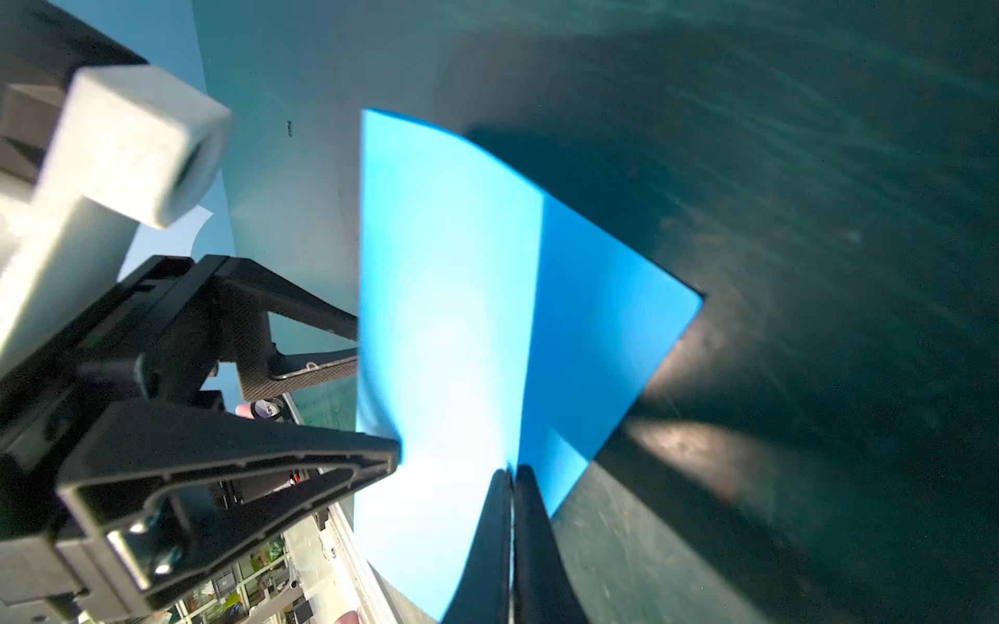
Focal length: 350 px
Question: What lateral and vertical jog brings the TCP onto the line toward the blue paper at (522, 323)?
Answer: 0.6 centimeters right / 3.8 centimeters up

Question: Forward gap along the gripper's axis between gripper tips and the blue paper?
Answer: 1.8 centimeters

